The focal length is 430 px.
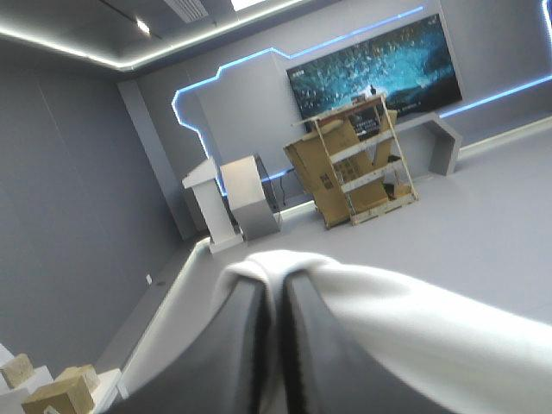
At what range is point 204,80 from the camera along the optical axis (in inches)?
210.28

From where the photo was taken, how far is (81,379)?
1755 millimetres

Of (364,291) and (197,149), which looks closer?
(364,291)

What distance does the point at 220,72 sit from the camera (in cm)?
527.8

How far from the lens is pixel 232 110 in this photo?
17.596 feet

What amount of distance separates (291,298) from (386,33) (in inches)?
204.45

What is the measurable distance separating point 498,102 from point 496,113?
0.403 ft

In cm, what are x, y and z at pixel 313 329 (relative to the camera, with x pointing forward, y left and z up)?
(8.3, -0.8, -2.8)

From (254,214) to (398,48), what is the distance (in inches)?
97.75

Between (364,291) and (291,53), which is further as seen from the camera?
(291,53)

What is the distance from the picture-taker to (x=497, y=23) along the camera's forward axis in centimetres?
458.7

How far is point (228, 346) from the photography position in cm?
7.8

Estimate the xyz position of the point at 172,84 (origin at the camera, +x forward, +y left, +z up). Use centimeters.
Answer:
(542.3, 126.3, 128.0)

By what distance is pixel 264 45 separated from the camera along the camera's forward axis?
5.125m

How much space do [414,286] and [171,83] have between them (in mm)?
5624

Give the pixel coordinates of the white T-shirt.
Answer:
[414, 320]

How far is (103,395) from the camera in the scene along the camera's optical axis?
1828 mm
